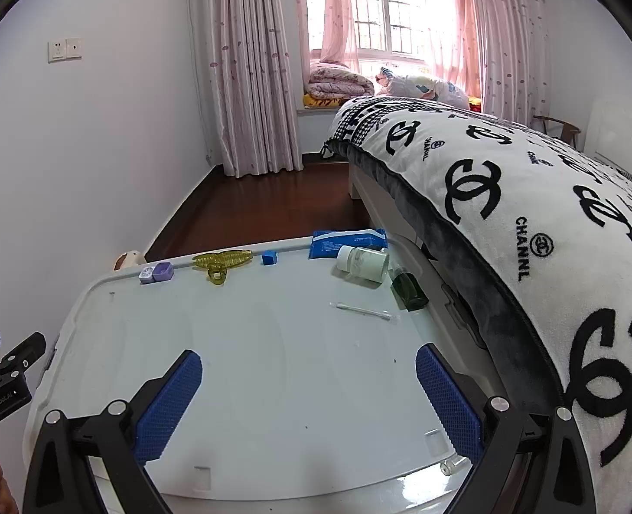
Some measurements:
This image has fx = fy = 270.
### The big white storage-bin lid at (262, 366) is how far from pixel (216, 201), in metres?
1.55 metres

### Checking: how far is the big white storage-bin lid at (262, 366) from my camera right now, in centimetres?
28 centimetres

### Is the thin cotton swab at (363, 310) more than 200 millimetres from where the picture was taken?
yes

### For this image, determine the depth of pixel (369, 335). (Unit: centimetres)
30 centimetres

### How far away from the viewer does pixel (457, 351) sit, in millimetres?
265 millimetres

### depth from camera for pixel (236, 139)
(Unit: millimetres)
1702 millimetres

